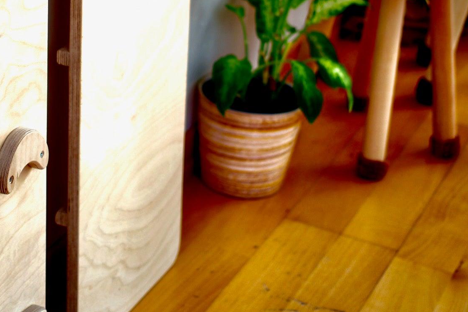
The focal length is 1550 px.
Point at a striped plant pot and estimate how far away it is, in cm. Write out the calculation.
Pixel: (244, 148)
Edge pixels: (198, 124), (286, 170)
Apparent size = sqrt((286 - 198)^2 + (170 - 124)^2) = 99 px
Physical size: about 14.5 cm
Distance = focal length * physical size / apparent size = 1550 * 14.5 / 99 = 227.0 cm
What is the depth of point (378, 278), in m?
2.126
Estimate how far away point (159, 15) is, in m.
1.988
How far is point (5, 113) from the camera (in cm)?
173.2
